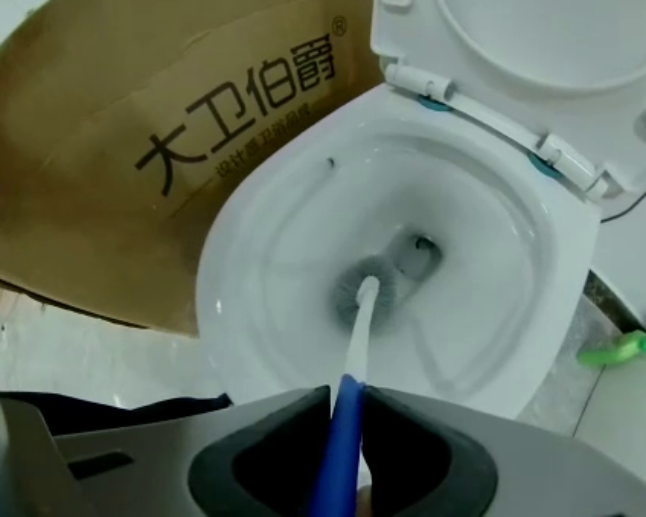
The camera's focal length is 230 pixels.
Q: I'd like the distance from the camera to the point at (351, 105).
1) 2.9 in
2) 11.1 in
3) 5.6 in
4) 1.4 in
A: 2) 11.1 in
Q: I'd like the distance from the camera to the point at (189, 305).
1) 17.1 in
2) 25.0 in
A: 1) 17.1 in
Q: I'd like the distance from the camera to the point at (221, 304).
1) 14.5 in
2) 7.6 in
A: 2) 7.6 in
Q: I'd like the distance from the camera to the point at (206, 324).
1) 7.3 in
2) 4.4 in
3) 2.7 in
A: 1) 7.3 in
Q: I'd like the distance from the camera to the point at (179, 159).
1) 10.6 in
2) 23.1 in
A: 1) 10.6 in
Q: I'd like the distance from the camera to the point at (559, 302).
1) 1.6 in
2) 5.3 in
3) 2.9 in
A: 2) 5.3 in
